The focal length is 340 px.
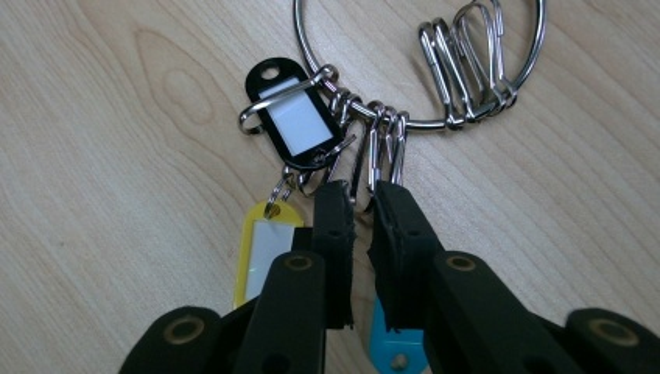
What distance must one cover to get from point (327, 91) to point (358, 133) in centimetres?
1.8

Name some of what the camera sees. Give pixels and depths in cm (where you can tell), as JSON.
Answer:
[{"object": "yellow tag", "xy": [265, 250], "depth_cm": 11.7}, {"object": "large metal key ring", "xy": [421, 122]}, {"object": "blue tag", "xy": [394, 343], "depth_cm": 10.7}, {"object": "black tag", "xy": [301, 123], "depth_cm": 11.2}]

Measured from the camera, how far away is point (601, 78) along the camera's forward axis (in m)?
0.118

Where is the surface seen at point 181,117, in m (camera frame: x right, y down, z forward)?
(-0.054, -0.025, 0.122)

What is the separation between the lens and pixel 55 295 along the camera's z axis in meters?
0.120

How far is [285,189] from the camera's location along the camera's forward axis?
119 mm

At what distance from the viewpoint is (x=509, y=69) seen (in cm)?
11.9

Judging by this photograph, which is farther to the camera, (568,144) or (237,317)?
(568,144)

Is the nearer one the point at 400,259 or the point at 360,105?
the point at 400,259

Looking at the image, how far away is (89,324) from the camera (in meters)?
0.119

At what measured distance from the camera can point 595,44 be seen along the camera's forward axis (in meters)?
0.119

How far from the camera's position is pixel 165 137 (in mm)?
122

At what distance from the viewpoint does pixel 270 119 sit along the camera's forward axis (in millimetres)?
113

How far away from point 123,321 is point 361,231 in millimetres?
90

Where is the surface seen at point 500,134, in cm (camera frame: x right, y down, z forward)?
(6.0, -1.8, 11.9)

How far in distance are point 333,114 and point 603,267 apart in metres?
0.106
